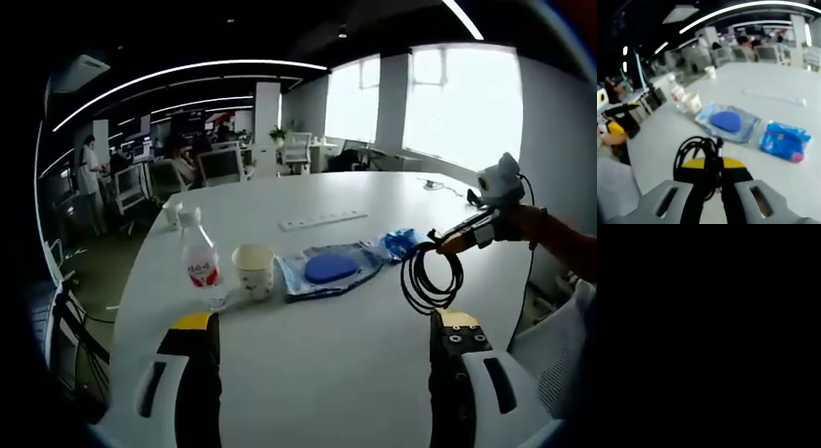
### The surface at (704, 46) or the surface at (629, 132), farther from camera? Answer in a sentence.
The surface at (704, 46) is further.

### What is the distance between the surface at (645, 169) and the surface at (728, 95), measured point to point, in centimeters? Tell me briefly.
Best guess: 46.5 centimetres.

### I need to know: is the surface at (728, 97) over 70 centimetres from the camera? Return a boolean.
False

### I need to know which of the surface at (645, 169) and the surface at (758, 167) is farther from the camera. Tell me briefly.
Looks like the surface at (645, 169).

### distance from camera to the surface at (716, 114), in centimeters? Answer in a sentence.
It's about 34.7 centimetres away.

### What's the spatial distance between the surface at (716, 114) and the surface at (728, 97), in centimeters? Answer in a sentence.
They're about 13.3 centimetres apart.

